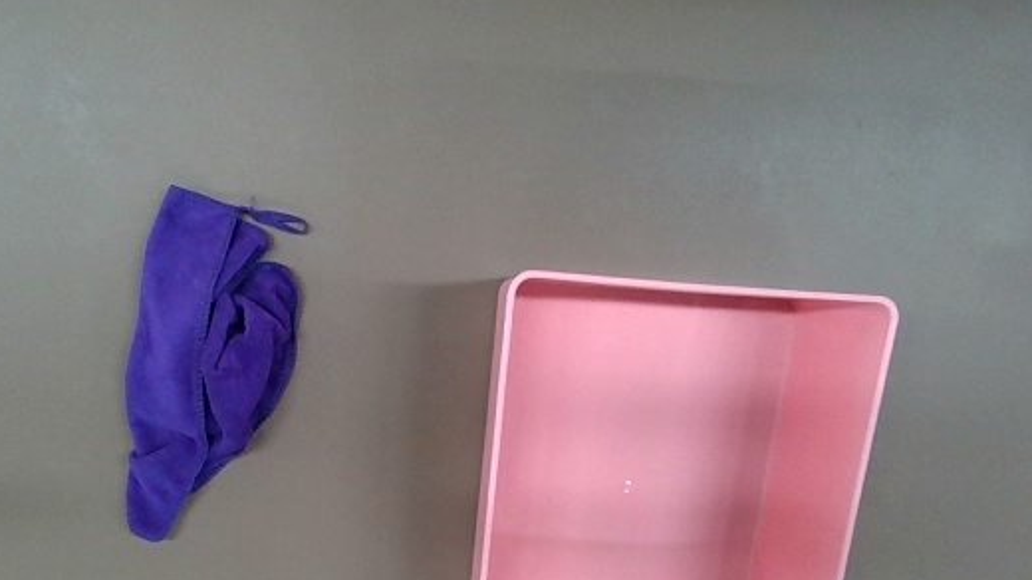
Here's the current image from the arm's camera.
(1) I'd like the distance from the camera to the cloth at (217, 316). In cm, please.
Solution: Around 52 cm.
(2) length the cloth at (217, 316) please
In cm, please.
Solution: around 21 cm
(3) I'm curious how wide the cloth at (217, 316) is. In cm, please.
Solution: About 11 cm.
